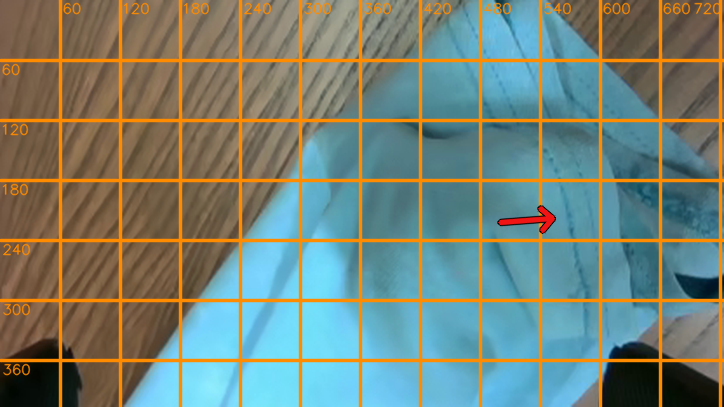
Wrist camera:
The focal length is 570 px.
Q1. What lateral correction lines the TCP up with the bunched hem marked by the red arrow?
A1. 5.9 cm right

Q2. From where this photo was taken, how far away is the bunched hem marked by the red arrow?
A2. 15.7 cm

